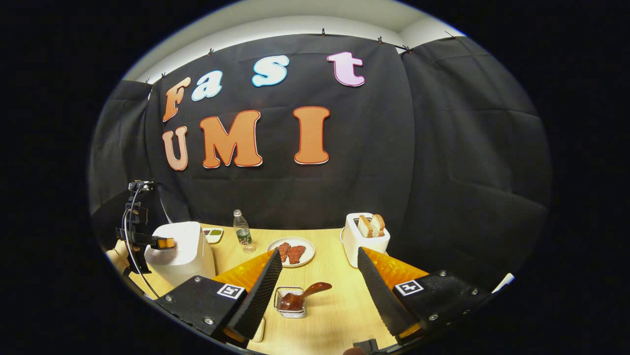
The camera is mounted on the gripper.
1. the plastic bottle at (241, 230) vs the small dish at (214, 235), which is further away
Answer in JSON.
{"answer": "small dish"}
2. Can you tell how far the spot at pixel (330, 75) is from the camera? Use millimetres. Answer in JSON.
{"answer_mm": 613}
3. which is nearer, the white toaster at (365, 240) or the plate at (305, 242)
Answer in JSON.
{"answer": "white toaster"}
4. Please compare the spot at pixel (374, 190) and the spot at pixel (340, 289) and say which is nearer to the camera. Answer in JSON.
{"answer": "spot at pixel (340, 289)"}
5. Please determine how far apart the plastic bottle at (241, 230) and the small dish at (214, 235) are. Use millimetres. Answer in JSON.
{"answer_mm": 295}
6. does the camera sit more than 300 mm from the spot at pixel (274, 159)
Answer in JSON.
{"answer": true}
